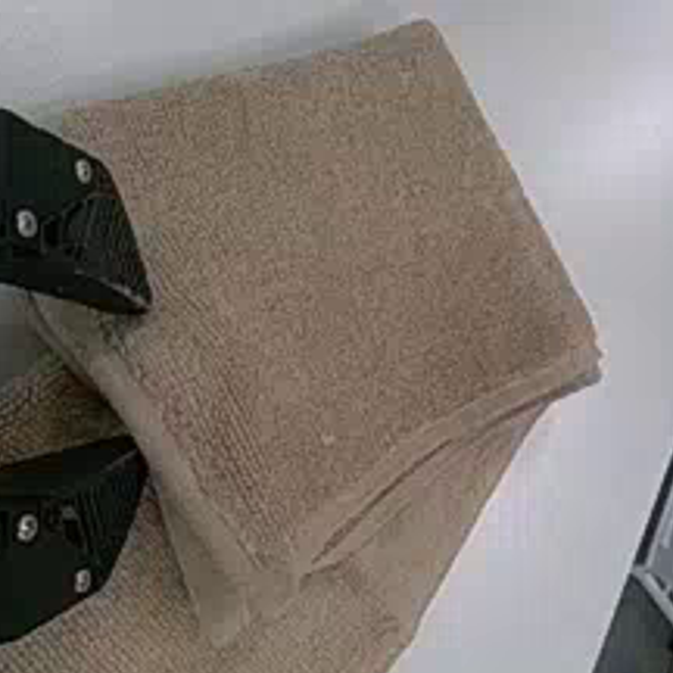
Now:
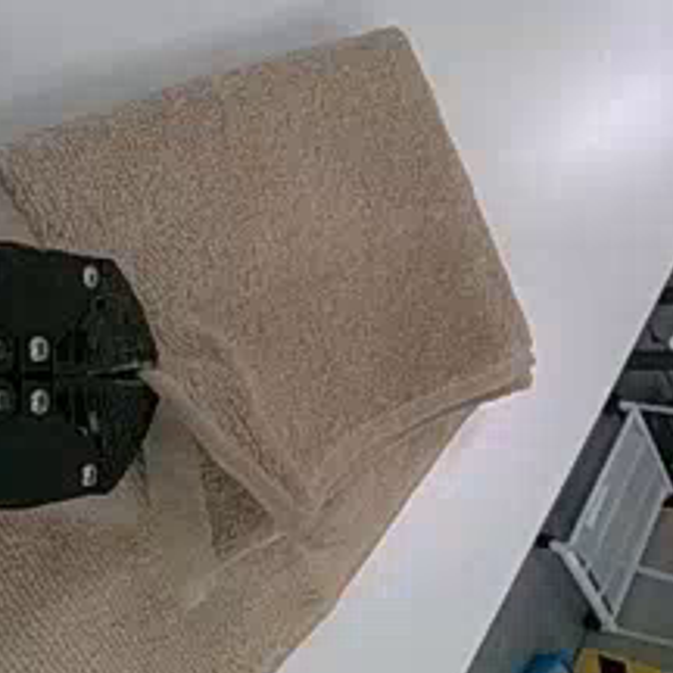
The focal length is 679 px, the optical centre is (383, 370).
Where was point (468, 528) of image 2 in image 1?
[569, 544]
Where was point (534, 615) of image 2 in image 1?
[617, 643]
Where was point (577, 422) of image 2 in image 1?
[666, 427]
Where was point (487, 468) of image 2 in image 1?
[581, 481]
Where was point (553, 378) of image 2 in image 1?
[636, 384]
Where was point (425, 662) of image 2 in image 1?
out of view
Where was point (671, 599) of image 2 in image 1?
out of view
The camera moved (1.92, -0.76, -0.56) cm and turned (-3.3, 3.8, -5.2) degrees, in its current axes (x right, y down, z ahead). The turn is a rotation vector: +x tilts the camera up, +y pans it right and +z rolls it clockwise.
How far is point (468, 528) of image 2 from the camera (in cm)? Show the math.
Same point in image 1: (569, 544)
Lens distortion: small
With the camera's turn undone = (569, 544) rotated by (3.3, -3.8, 5.2) degrees = (505, 514)
Shift in x = 505 - 468 = 37 px
Pixels from centre = 505 - 383 = 122 px
Depth = (focal length × move right - pixels from centre × move ahead) / shift = (679 × 1.92 - 122 × (-0.56)) / 37 = (1303.68 - (-68.32)) / 37 = 1372 / 37 = 37.1 cm
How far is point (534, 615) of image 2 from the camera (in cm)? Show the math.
Same point in image 1: (617, 643)
Lens distortion: small
With the camera's turn undone = (617, 643) rotated by (3.3, -3.8, 5.2) degrees = (541, 611)
Shift in x = 541 - 534 = 7 px, too small to triangulate
Depth ≈ 182.0 cm
